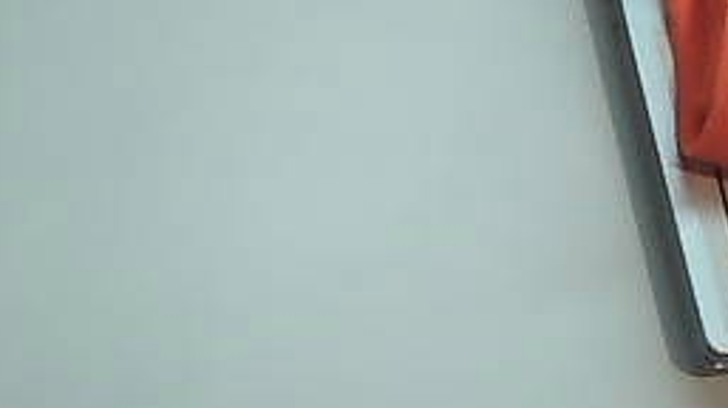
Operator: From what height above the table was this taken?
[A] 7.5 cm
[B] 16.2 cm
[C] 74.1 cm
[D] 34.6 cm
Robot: D
